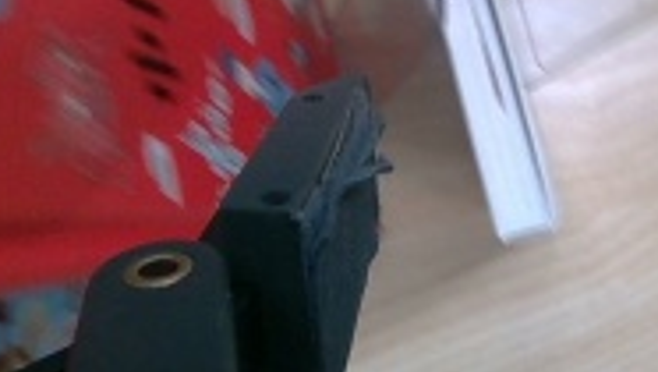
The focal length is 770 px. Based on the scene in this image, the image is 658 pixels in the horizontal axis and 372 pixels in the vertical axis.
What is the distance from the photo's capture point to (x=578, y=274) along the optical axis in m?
0.33

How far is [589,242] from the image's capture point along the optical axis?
1.090 ft

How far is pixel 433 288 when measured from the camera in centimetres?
31.8

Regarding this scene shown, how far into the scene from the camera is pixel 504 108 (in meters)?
0.20

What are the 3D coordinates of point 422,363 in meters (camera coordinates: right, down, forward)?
(0.039, 0.071, 0.313)

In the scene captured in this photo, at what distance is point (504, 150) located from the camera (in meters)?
0.20

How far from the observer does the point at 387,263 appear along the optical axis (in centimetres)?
31.7

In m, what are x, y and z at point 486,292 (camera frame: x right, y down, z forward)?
(0.067, 0.045, 0.322)

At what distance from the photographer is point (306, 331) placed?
7.9 cm

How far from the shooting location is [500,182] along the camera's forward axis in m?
0.20

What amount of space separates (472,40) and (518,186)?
0.136ft

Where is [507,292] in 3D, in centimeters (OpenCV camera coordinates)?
(7.6, 4.5, 32.3)

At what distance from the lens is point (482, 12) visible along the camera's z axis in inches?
8.04
